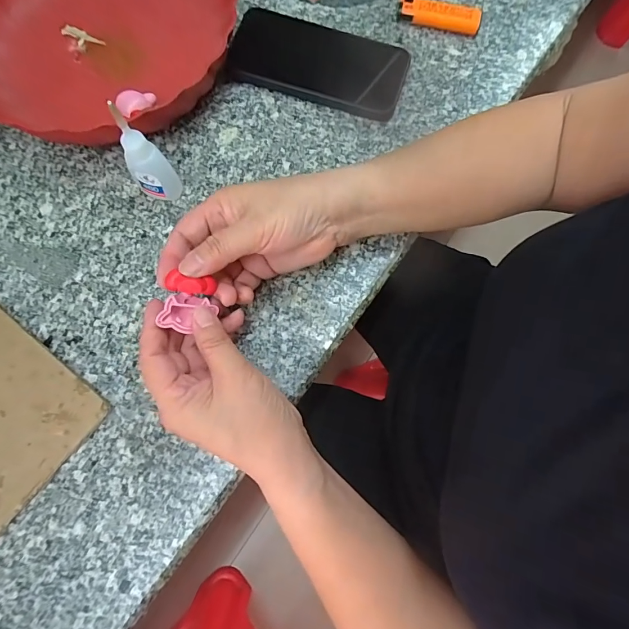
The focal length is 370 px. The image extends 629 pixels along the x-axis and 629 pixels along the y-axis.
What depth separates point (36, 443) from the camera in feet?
0.87

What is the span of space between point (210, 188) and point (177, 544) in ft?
0.90

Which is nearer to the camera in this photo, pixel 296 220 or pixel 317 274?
pixel 296 220

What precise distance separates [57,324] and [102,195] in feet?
0.38

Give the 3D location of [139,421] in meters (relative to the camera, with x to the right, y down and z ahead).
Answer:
(-0.128, 0.078, 0.274)

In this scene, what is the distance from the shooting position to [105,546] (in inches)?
9.96

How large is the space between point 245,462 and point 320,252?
0.485ft

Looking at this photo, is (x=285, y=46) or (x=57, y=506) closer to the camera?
(x=57, y=506)

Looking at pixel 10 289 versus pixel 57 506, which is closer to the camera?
pixel 57 506

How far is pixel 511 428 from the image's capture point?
0.628ft

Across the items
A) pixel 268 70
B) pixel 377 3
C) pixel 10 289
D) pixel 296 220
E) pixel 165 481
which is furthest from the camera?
pixel 377 3

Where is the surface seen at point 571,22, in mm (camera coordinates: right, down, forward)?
(261, -296, 381)

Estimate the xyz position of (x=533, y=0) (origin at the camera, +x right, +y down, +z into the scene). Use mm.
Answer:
(224, -321, 384)

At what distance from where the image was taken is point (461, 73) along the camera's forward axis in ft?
1.18

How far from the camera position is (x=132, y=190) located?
321 millimetres

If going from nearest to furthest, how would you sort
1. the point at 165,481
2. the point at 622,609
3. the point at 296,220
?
the point at 622,609 < the point at 296,220 < the point at 165,481

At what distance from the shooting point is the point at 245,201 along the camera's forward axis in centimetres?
24.4

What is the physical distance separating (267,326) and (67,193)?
20.8 centimetres

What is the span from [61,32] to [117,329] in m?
0.30

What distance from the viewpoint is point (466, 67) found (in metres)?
0.36

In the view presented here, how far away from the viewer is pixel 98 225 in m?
0.31

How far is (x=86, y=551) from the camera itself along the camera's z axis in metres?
0.25

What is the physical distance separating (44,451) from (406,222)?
310mm
